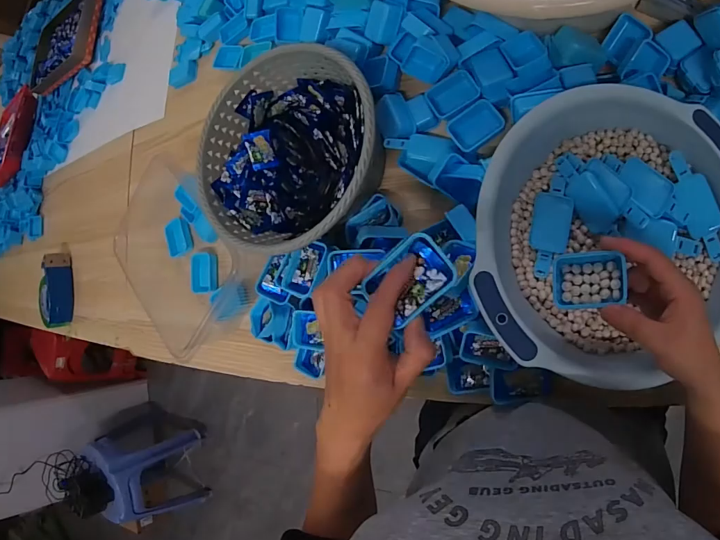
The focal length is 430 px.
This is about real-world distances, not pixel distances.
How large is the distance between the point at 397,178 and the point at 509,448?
323mm

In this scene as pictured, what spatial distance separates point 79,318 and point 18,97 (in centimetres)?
95.4

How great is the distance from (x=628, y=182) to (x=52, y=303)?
109.1 cm

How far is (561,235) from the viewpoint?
0.377 meters

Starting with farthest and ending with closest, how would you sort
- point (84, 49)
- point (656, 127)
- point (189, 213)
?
point (84, 49), point (189, 213), point (656, 127)

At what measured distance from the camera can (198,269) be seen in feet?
1.986

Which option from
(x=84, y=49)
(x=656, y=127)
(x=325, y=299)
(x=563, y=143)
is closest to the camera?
(x=325, y=299)

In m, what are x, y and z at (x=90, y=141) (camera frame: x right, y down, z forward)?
(-0.641, -0.306, 0.838)

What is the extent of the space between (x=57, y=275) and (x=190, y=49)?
59.4cm

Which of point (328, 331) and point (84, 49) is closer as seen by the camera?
point (328, 331)

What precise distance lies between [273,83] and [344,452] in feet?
1.379

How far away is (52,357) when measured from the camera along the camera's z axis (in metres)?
1.435

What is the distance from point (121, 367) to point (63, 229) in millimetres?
1073

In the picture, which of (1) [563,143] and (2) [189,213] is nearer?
(1) [563,143]

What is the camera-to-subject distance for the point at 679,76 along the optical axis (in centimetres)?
32.5

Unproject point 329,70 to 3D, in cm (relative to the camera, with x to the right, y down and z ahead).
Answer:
(-3.5, -22.6, 44.7)

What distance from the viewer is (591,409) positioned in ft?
1.236

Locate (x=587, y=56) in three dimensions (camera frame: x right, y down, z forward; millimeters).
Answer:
(222, -210, 339)

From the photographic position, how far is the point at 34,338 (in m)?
1.482

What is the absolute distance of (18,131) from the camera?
3.063 ft

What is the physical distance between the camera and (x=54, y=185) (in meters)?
0.936

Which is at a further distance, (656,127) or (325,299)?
(656,127)

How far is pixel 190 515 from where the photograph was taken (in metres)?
1.747
